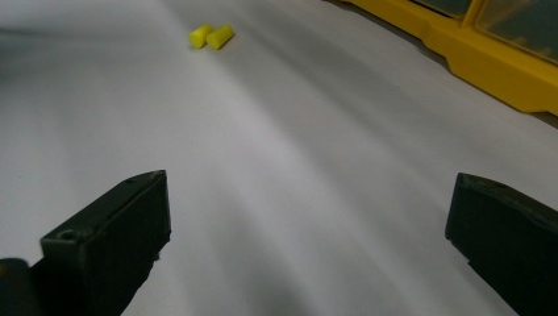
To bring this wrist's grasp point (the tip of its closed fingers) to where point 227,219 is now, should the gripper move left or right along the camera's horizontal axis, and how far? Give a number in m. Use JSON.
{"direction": "left", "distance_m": 0.035}

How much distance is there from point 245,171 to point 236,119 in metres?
0.04

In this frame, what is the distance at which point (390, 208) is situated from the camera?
0.461 feet

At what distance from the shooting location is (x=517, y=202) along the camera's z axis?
0.228 ft

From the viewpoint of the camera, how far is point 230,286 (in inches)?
4.93

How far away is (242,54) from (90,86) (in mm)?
121

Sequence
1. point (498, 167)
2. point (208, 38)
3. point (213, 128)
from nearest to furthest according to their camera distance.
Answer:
point (498, 167) → point (213, 128) → point (208, 38)

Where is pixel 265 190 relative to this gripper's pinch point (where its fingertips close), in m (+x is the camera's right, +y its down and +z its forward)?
(-0.016, 0.011, 0.040)

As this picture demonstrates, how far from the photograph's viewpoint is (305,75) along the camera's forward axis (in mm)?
206

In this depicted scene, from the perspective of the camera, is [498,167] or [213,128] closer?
[498,167]

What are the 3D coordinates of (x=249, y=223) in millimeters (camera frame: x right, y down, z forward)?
(-14, 32, 142)

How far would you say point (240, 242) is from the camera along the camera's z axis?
0.449 feet

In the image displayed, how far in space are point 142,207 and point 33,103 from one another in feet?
0.71

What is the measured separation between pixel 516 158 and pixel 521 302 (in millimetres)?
113

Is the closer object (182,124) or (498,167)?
(498,167)

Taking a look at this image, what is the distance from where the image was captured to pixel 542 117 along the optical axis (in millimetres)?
166

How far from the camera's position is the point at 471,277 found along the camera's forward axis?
0.12 meters

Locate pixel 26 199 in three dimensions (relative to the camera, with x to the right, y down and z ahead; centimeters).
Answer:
(-14.4, 2.4, 16.2)

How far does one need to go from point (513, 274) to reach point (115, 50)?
29.5 centimetres

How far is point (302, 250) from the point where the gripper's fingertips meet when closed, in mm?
41

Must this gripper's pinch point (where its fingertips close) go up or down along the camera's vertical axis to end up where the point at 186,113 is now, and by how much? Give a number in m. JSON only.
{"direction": "up", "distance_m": 0.036}

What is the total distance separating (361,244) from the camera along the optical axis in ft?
0.43

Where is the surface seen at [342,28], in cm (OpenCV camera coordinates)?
(5.4, -10.8, 23.8)

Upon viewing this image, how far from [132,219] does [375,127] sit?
144mm

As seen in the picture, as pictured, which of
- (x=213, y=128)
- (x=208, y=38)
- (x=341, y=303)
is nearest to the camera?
(x=341, y=303)

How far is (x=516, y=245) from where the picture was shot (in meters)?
0.07

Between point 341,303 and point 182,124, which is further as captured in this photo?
point 182,124
